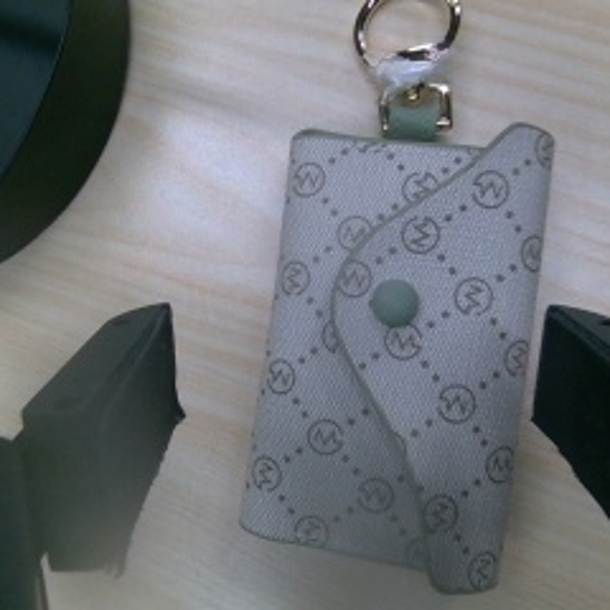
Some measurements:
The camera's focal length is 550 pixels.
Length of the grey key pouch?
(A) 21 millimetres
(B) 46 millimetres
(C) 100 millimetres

C

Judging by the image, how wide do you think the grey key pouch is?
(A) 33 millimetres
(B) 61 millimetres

B

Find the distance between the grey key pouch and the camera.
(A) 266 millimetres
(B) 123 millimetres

B

